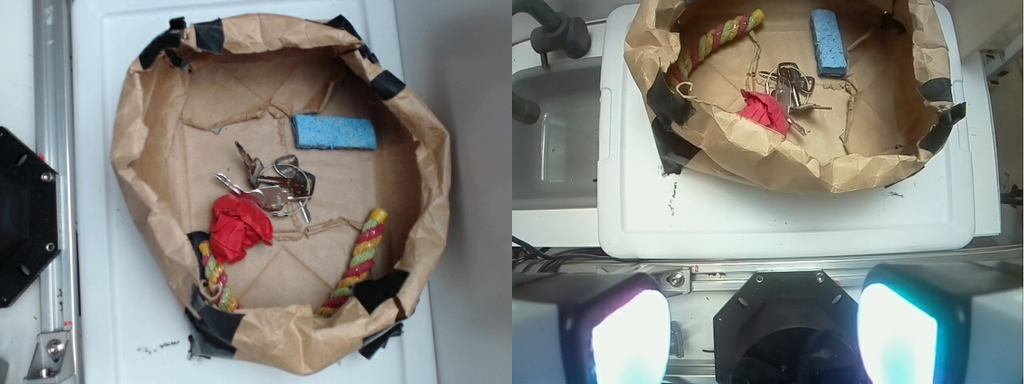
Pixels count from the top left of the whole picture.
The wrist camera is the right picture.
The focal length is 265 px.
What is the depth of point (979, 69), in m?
0.29
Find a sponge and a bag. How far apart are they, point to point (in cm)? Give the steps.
Sponge: at (828, 42), depth: about 27.2 cm
Bag: at (776, 164), depth: about 19.5 cm
Offset across the image: about 15.3 cm
Depth offset = 27.2 - 19.5 = 7.7 cm
Total distance = sqrt(offset across the image^2 + depth offset^2) = sqrt(15.3^2 + 7.7^2) = 17.1 cm
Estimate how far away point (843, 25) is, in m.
0.29
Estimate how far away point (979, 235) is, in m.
0.28
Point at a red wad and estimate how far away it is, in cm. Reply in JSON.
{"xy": [766, 112], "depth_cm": 24.3}
